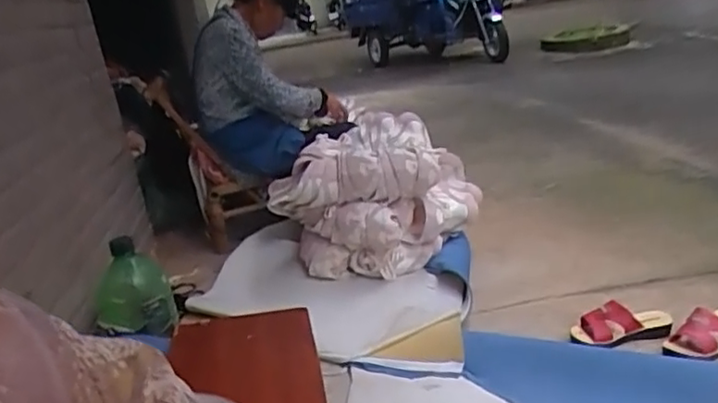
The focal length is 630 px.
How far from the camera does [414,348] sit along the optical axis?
4.602 feet

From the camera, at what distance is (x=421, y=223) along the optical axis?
169.8 centimetres

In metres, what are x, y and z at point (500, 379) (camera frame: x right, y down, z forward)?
(0.285, 0.359, 1.278)

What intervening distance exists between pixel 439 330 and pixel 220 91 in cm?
101.5

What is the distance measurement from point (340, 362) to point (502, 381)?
0.358 meters

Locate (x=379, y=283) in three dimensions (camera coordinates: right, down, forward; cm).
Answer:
(5.6, 21.9, 169.6)

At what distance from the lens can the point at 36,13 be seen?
1482mm

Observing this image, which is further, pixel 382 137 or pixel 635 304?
pixel 382 137

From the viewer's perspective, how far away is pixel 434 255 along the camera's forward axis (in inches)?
65.62

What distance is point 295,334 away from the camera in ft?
3.463

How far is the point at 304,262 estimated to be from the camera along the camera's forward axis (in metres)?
1.822

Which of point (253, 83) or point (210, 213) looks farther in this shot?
point (210, 213)

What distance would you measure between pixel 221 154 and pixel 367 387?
978 mm

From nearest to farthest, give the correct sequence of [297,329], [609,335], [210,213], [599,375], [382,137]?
[297,329], [599,375], [609,335], [382,137], [210,213]

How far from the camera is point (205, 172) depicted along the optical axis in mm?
2021

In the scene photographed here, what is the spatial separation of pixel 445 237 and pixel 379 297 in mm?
280

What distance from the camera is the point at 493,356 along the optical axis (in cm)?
130.4

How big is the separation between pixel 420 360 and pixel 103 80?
3.789ft

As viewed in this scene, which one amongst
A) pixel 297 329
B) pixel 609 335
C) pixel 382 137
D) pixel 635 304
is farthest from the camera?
pixel 382 137

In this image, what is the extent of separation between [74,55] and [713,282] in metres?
1.615

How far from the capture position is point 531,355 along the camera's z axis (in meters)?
1.281

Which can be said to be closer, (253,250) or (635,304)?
(635,304)

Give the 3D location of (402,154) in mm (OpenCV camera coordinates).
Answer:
(114, -122, 1648)
